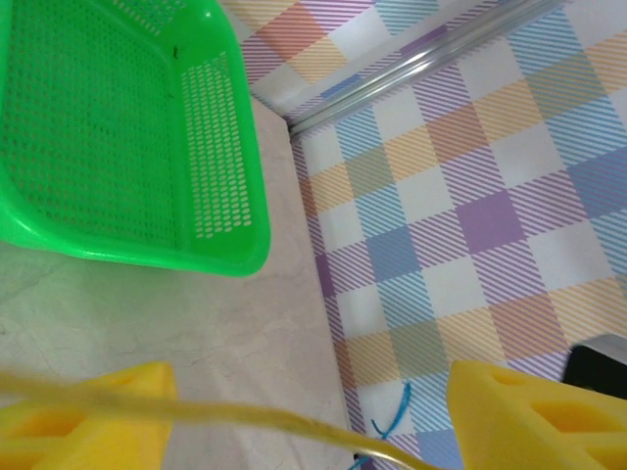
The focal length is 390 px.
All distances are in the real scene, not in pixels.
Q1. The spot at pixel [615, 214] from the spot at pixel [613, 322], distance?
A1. about 15.5 cm

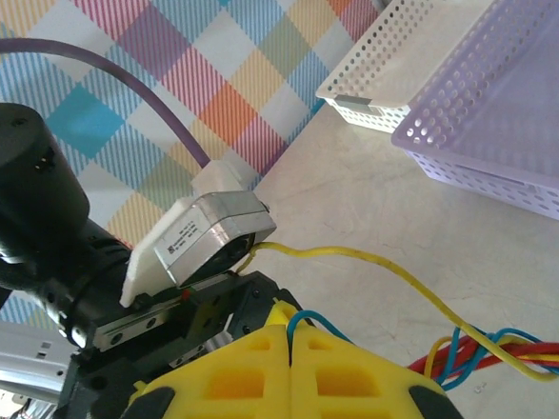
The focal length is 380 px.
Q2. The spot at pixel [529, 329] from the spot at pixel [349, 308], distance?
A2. about 17.8 cm

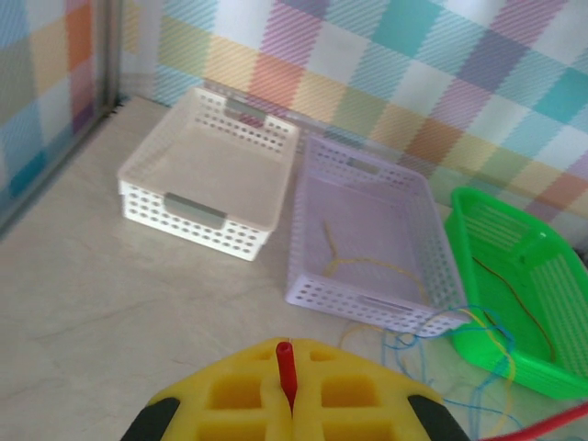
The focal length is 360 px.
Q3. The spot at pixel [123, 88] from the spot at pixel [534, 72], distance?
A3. about 77.1 cm

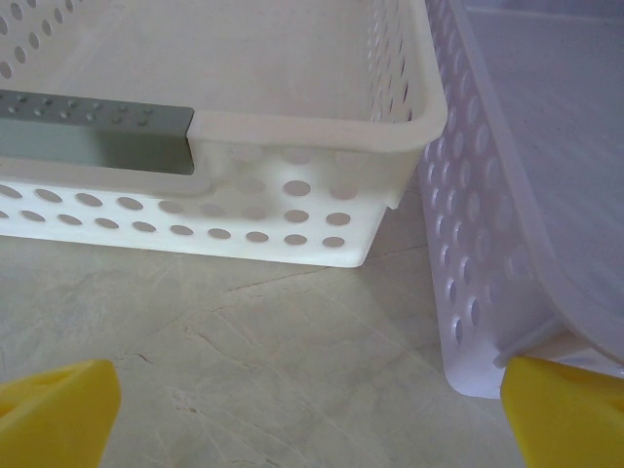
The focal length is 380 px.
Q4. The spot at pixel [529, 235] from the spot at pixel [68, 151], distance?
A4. about 11.4 cm

